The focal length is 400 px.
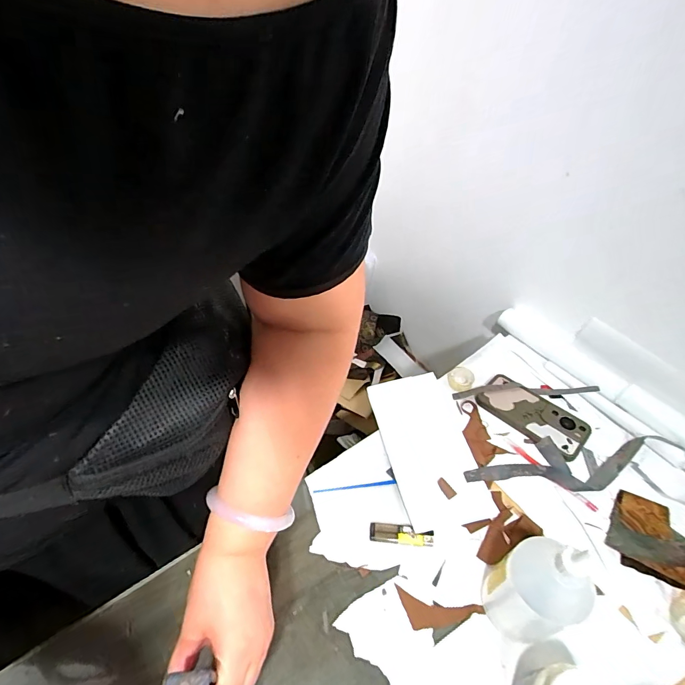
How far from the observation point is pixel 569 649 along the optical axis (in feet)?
1.427

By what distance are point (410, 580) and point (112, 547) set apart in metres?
0.335

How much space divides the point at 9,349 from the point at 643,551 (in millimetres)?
656

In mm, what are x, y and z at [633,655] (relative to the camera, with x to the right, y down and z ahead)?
(316, 341, 436)

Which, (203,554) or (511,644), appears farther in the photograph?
(511,644)

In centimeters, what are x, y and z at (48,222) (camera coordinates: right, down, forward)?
(-10.6, -4.3, 14.4)

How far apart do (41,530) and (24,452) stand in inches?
3.69

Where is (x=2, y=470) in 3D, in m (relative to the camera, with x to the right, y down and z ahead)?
(-0.208, 0.078, 0.245)

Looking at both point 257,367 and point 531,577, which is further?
point 531,577

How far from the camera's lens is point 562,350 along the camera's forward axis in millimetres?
735

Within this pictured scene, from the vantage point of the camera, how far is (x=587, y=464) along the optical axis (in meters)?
0.585

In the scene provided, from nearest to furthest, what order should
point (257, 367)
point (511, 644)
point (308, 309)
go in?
point (308, 309), point (257, 367), point (511, 644)

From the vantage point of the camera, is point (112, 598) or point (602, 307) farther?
point (602, 307)

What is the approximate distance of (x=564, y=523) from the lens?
20.42 inches

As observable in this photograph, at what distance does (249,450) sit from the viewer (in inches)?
13.90

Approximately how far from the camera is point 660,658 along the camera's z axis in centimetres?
43.2

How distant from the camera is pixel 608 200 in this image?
1.663 ft

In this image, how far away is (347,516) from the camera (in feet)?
1.759

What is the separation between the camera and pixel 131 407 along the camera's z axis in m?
0.296

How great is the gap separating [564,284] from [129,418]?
68.3 cm

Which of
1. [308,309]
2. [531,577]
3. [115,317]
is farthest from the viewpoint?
[531,577]

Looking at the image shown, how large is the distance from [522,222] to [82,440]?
80.1 centimetres

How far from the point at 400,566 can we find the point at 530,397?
1.111 ft
